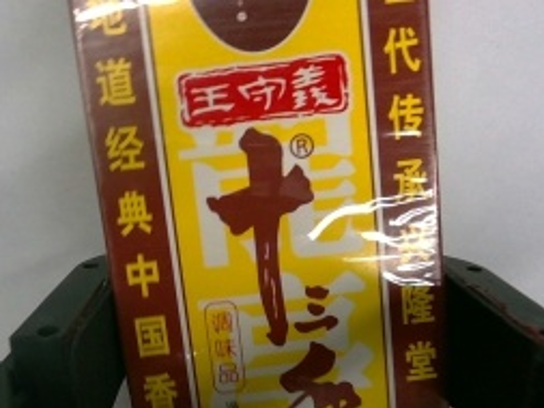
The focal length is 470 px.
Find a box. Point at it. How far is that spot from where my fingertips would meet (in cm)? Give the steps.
Where the fingertips would meet: at (272, 288), depth ≈ 11.4 cm
Box: at (259, 97), depth ≈ 7.0 cm
Forward = object depth − fingertip depth = 7.0 − 11.4 = -4.4 cm
Right of the fingertips ≈ -0.6 cm
Down from the fingertips ≈ -3.2 cm
Distance = √(forward² + right² + down²) = √((-4.4)² + (-0.6)² + (-3.2)²) = 5.5 cm
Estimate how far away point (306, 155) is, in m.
0.07
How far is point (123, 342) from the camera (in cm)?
7.6
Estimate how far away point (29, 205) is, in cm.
10.5
